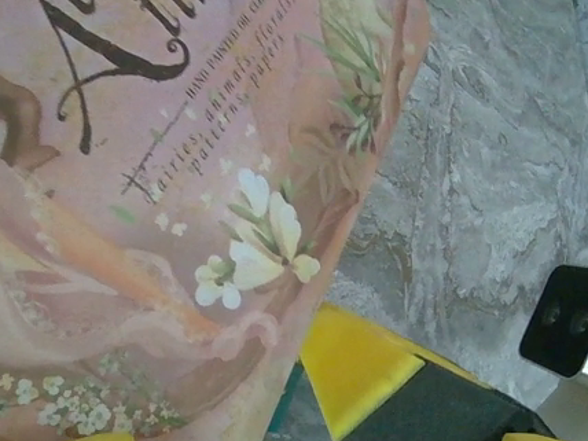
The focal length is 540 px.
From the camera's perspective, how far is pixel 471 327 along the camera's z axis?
1.162ft

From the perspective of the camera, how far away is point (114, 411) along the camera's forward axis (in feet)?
0.307

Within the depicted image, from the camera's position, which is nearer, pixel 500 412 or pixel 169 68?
pixel 169 68

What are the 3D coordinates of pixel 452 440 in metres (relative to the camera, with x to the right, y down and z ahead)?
(0.042, 0.059, 0.139)

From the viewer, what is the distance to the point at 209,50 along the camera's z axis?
0.369 ft

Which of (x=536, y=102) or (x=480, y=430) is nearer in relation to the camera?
(x=480, y=430)

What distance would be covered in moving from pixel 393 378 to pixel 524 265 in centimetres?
32.2

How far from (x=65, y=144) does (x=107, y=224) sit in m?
0.017

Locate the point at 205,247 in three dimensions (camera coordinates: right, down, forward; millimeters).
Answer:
(-18, 6, 108)

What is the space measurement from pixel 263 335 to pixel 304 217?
0.096ft

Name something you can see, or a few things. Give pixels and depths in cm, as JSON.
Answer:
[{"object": "pink box", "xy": [69, 206], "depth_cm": 9.1}]

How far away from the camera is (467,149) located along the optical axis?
38.9cm

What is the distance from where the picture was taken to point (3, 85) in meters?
0.097

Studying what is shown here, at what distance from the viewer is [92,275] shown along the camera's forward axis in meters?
0.093

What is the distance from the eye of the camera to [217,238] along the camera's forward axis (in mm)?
110

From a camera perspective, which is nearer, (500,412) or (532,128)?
(500,412)

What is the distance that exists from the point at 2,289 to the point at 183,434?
0.043 m

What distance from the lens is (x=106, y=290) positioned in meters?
0.094
